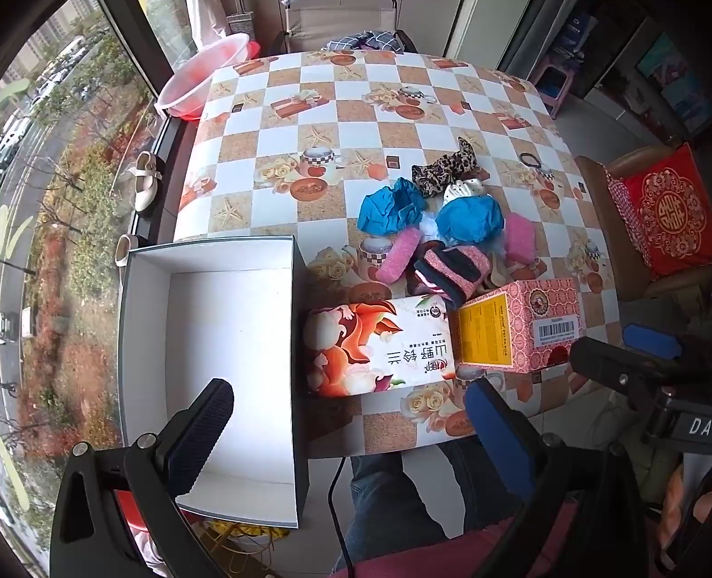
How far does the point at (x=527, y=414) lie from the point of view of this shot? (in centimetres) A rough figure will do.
31 cm
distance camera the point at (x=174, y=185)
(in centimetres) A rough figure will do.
85 cm
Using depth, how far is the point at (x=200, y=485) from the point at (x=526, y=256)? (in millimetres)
535 mm
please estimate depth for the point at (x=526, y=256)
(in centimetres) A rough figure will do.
35 cm
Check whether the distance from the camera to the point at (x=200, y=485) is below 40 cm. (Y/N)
Y
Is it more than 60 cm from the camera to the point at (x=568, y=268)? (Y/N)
N
